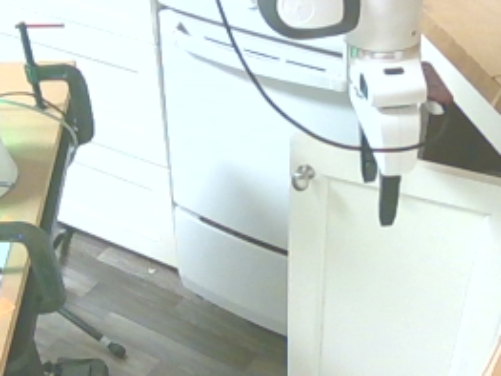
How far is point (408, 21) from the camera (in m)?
0.795
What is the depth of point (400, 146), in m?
0.805
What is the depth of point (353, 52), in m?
0.820
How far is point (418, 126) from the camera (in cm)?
79.9
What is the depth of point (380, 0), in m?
0.772
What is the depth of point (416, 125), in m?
0.799
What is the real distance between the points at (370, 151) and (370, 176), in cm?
3.8
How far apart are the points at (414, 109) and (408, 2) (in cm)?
11.0
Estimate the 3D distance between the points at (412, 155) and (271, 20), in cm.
20.7
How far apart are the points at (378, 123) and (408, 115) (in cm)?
3.3
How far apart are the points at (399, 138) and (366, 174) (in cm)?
18.8
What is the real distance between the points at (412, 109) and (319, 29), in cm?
12.9
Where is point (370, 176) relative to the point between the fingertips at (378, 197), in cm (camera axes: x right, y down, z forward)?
-0.8, -2.8, 2.9
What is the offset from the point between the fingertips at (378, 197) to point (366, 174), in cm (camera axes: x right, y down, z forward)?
-1.3, -3.0, 2.6
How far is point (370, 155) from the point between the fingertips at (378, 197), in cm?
5.6
